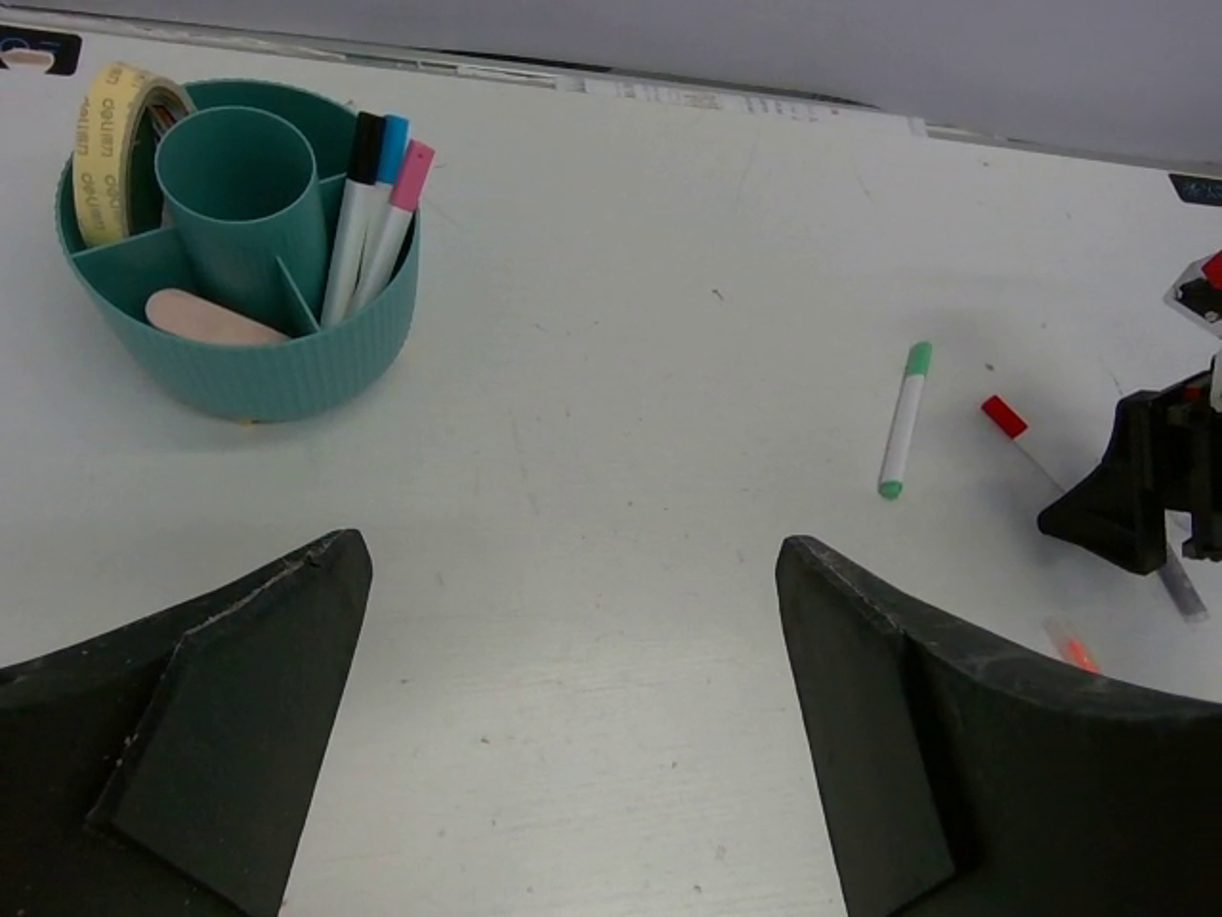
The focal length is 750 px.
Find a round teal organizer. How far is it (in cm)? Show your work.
Location: (249, 253)
Endpoints: (121, 337), (341, 195)
Apparent size = sqrt((341 - 121)^2 + (337 - 195)^2) = 262 px
True size ≈ 11.6 cm
Depth = focal length * true size / apparent size = 750 * 11.6 / 262 = 33.2 cm
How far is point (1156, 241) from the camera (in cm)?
63.2
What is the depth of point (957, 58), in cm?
59.7
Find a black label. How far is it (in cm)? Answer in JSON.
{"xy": [52, 52], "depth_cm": 44.7}
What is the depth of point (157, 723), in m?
0.08
